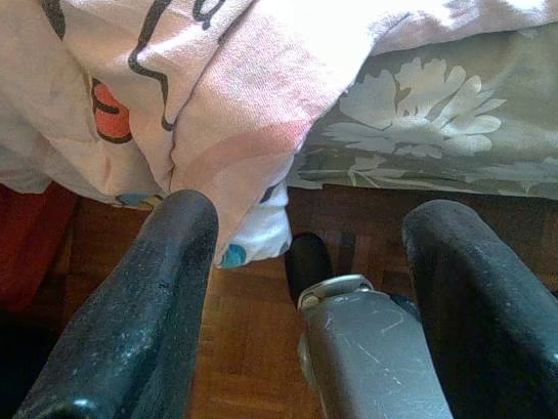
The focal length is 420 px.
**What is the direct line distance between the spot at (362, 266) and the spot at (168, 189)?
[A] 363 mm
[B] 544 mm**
[B] 544 mm

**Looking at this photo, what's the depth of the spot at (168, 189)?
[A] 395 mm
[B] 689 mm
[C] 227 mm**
[C] 227 mm

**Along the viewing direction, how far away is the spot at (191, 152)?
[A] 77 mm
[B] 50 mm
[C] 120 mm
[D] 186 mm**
[D] 186 mm

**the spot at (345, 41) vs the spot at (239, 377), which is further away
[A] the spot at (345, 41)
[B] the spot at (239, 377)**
[B] the spot at (239, 377)

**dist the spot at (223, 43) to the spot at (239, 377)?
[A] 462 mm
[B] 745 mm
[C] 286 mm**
[B] 745 mm

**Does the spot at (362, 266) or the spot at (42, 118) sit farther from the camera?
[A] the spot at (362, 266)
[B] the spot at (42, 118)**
[A] the spot at (362, 266)

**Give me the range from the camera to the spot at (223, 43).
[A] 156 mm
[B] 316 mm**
[A] 156 mm

